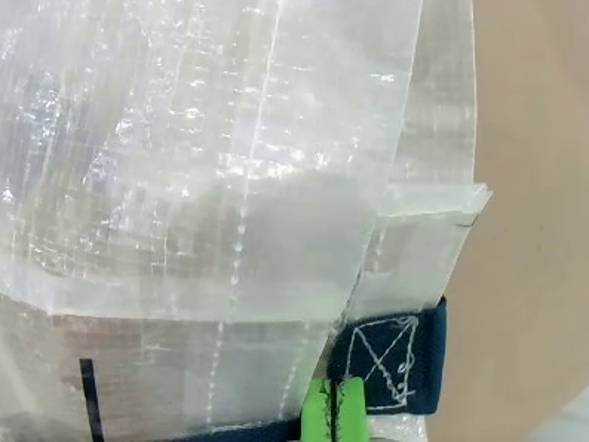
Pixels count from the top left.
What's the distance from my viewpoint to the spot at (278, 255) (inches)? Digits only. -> 5.6
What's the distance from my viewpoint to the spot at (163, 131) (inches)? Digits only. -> 5.8
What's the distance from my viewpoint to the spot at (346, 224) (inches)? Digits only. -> 5.6
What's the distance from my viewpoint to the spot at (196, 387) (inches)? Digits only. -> 5.8
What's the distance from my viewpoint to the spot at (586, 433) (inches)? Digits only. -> 47.4
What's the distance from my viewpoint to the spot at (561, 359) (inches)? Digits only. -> 25.2
